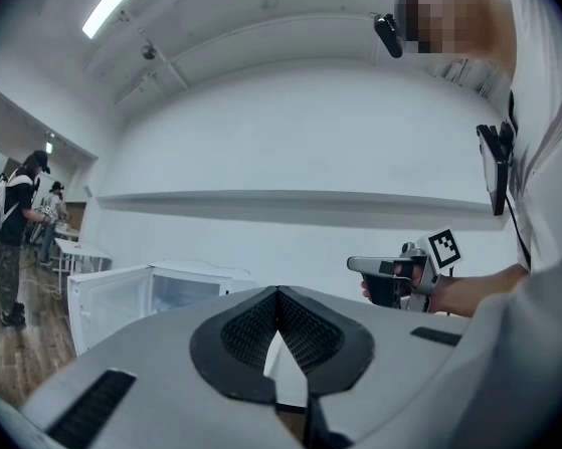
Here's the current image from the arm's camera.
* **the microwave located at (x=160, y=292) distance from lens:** 62 centimeters
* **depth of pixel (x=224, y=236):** 101 centimeters
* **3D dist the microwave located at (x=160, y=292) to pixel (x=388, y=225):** 132 centimeters
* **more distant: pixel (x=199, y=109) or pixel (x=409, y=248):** pixel (x=199, y=109)
